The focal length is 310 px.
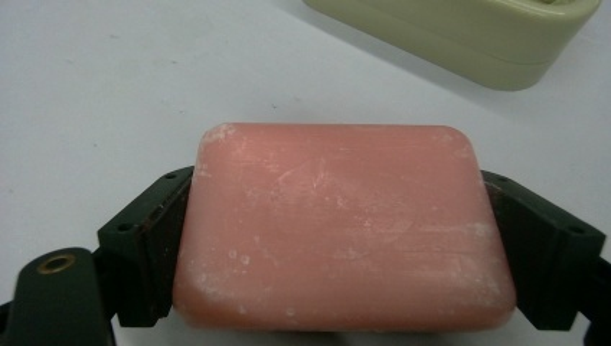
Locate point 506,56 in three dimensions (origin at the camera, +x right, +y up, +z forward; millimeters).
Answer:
(77, 44, 119)

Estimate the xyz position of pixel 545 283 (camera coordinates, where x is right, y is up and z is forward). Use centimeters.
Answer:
(5.0, -2.3, 6.5)

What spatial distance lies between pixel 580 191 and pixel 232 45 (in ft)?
0.497

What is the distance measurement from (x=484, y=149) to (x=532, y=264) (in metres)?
0.061

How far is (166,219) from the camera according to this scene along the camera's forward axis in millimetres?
71

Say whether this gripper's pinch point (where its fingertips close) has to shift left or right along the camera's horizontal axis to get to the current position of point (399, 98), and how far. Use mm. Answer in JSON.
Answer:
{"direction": "right", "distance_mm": 31}

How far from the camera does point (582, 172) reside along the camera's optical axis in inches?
4.48

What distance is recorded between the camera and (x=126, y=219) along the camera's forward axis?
0.066 m

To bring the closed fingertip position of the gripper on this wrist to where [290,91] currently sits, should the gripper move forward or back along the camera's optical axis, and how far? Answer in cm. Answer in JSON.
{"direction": "forward", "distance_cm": 2.0}

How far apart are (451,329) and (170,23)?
168 millimetres

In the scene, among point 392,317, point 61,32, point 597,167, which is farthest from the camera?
point 61,32

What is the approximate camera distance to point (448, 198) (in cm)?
7.4

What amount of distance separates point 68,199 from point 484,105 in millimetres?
164

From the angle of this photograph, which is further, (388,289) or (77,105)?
(77,105)

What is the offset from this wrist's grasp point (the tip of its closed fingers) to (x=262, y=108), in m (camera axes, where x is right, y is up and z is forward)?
(-0.026, 0.033, 0.016)

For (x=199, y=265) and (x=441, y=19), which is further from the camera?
(x=441, y=19)

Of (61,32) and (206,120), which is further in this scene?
(61,32)

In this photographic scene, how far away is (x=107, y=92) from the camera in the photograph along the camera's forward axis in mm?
133

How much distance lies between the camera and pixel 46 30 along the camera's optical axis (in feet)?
0.498

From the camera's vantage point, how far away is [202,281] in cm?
6.5

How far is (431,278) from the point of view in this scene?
0.065m

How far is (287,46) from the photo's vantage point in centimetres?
14.5

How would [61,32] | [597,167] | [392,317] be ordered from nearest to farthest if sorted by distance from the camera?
[392,317] → [597,167] → [61,32]

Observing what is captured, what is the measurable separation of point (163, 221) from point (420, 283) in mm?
57

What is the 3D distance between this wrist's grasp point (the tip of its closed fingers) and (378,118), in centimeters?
3.7

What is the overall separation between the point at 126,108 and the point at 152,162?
3.0 cm

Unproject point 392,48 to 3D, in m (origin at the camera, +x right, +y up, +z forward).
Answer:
(0.040, 0.057, 0.143)
